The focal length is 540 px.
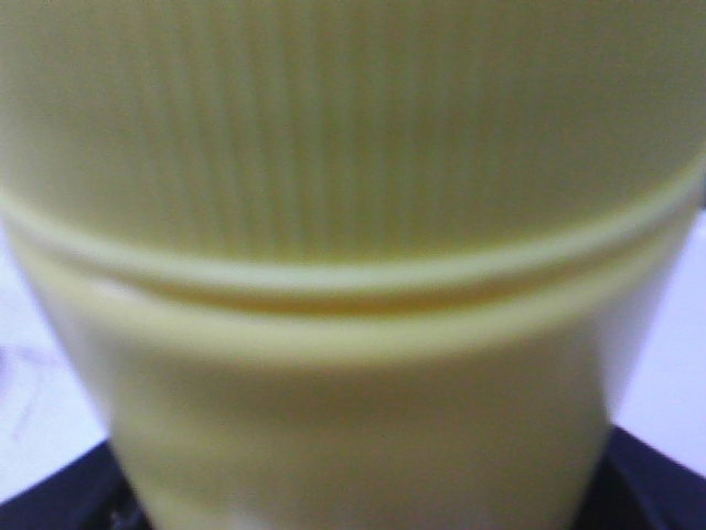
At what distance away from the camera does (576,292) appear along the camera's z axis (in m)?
0.070

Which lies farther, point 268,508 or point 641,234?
point 641,234

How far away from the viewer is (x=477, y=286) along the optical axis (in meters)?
0.061

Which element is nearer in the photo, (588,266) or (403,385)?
(403,385)

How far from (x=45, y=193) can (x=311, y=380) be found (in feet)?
0.121

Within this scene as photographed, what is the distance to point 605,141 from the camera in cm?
6.4

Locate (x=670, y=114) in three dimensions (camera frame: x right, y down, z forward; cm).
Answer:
(4.0, -1.7, 6.8)

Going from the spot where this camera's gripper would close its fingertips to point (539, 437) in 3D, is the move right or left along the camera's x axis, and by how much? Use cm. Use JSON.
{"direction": "right", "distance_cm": 1.7}

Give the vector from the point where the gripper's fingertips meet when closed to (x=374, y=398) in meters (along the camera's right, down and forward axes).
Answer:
(-0.001, -0.019, -0.069)

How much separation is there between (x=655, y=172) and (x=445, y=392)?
0.048 m

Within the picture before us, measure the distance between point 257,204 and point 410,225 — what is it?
1.6 cm

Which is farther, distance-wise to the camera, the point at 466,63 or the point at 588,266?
the point at 588,266

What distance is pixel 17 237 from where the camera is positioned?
6.6 centimetres

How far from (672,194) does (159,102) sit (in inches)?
2.86

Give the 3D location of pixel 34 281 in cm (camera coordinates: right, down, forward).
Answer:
(-3.7, 0.3, 6.5)

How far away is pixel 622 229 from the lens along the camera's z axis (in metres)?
0.077

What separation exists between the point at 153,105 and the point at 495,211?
37mm

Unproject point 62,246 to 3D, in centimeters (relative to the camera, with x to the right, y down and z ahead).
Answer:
(-3.3, -0.1, 6.2)

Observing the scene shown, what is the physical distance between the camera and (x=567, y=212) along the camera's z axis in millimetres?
68

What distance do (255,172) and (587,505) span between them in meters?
0.054

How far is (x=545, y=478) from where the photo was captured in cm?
6.8

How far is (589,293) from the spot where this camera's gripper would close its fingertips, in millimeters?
59

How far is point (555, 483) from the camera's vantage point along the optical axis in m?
0.067

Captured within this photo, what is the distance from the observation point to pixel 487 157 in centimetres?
5.6
